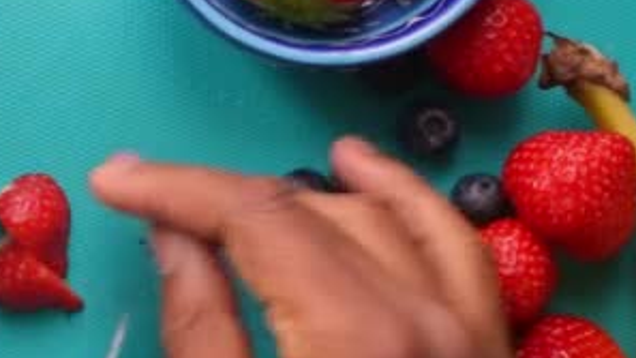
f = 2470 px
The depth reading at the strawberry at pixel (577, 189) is 0.622 m.
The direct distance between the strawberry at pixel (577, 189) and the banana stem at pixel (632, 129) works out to 0.029 m.
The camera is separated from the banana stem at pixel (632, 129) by 0.638 m.
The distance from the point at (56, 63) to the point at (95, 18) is 0.016 m.
